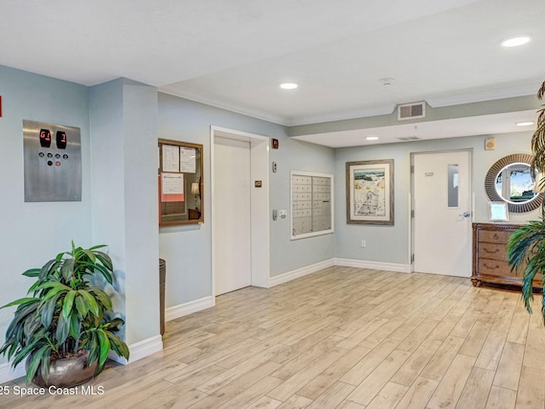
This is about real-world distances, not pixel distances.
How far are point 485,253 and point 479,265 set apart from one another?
0.18 m

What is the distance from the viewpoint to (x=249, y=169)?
5.18 metres

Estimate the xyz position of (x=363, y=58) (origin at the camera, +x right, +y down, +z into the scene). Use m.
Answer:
(0.71, -1.14, 2.95)

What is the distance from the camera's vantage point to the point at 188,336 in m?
3.39

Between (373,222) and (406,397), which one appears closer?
(406,397)

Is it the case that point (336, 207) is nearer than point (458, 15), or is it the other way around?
point (458, 15)

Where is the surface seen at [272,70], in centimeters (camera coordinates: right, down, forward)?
(0, -114, 322)

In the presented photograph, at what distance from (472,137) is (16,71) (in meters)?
5.41

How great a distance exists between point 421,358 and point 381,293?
1.92 m

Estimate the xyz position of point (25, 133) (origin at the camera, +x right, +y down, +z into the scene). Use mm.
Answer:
(-1754, -504, 2724)

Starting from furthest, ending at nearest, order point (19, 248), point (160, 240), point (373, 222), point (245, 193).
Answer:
1. point (373, 222)
2. point (245, 193)
3. point (160, 240)
4. point (19, 248)

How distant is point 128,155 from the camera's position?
2.86 meters

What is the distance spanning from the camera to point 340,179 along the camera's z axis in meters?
6.66

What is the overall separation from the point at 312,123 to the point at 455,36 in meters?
2.75

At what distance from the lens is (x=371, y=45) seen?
2.68 m

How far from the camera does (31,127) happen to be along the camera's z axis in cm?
275

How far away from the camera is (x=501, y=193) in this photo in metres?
5.21

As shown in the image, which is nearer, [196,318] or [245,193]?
[196,318]

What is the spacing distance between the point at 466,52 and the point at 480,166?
9.93 ft

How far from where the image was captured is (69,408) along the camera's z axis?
7.47 feet

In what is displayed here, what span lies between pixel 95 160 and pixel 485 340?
11.8ft

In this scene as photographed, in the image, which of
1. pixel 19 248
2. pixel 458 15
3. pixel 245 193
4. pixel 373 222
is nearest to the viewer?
pixel 458 15

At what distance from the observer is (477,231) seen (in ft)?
16.5
